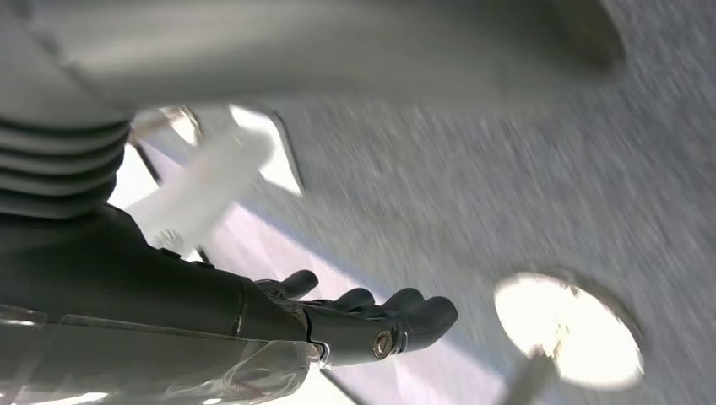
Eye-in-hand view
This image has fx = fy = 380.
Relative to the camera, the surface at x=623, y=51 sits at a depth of 59 centimeters.
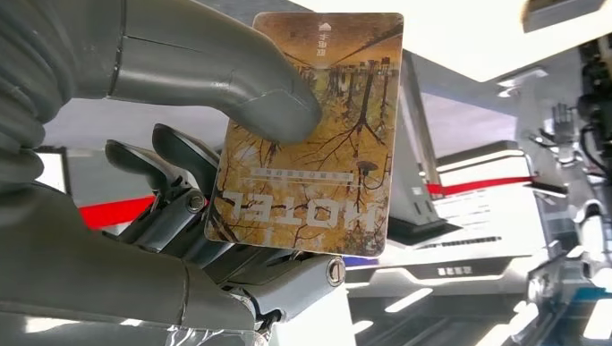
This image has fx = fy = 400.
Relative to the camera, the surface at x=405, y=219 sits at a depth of 141 centimeters.
